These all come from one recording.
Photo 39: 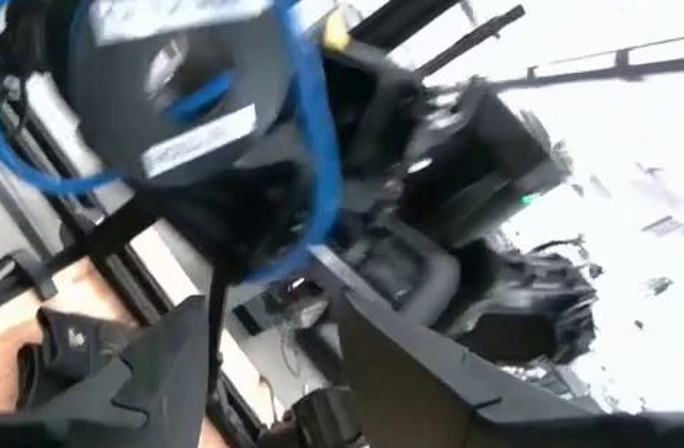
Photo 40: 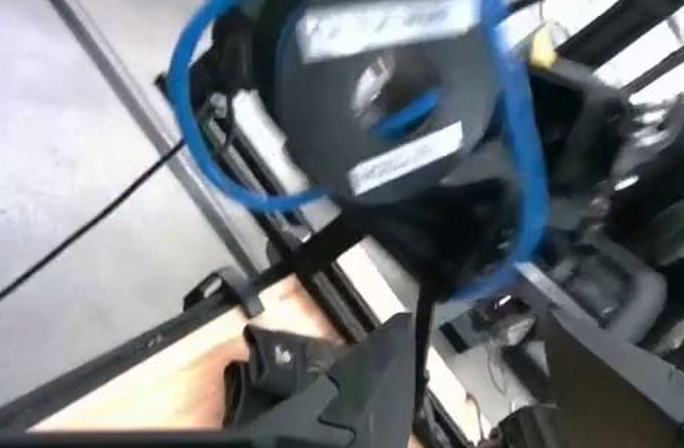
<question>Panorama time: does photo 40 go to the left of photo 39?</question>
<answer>yes</answer>
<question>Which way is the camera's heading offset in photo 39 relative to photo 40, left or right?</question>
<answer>right</answer>
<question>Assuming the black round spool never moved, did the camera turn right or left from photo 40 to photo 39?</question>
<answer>right</answer>
